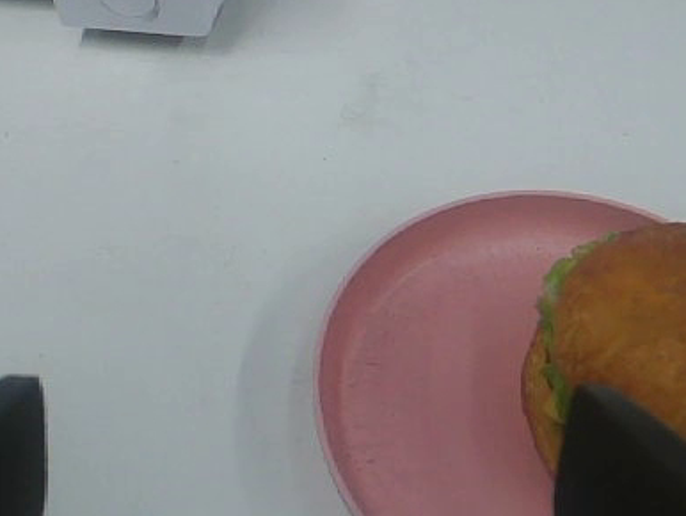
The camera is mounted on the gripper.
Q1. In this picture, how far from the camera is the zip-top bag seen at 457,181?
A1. Not in frame

Q2. Where in the image can you see a glossy pink plate?
A2. 425,387

Q3. the depth at the surface at 558,306?
A3. 31.0 cm

